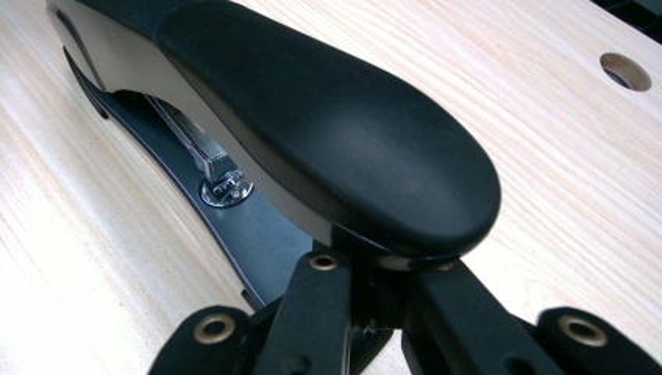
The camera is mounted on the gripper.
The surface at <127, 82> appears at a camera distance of 5.3 inches.
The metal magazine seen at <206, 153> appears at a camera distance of 5.8 inches.
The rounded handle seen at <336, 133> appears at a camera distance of 3.0 inches.
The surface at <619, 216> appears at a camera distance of 9.0 inches.
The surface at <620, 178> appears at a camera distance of 9.7 inches.
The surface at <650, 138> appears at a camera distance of 10.8 inches.
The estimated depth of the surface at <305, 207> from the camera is 3.1 inches.
